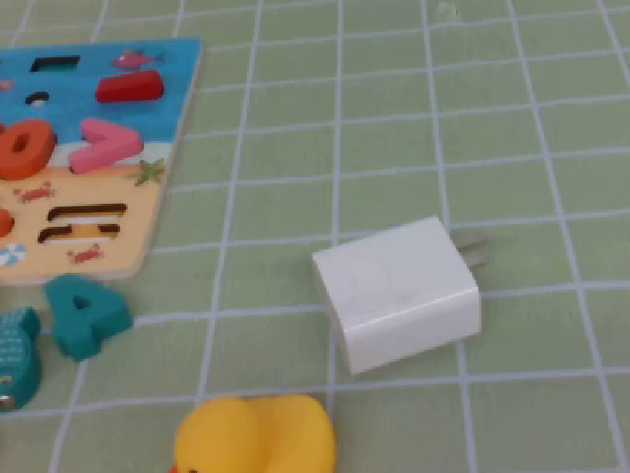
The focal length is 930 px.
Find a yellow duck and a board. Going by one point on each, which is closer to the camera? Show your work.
Yellow duck: at (254, 459), depth ≈ 28.6 cm
Board: at (80, 221), depth ≈ 42.1 cm
Depths: 28.6 < 42.1
Answer: yellow duck
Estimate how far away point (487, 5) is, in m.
0.53
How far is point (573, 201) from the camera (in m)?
0.41
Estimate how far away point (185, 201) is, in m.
0.43
